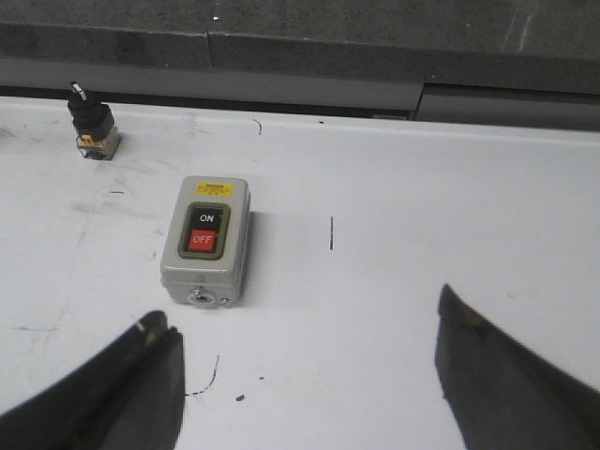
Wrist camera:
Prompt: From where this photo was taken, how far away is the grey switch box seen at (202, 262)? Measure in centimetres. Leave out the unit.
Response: 33.4

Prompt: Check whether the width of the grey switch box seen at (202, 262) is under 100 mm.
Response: yes

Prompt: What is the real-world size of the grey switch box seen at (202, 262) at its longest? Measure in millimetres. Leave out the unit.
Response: 105

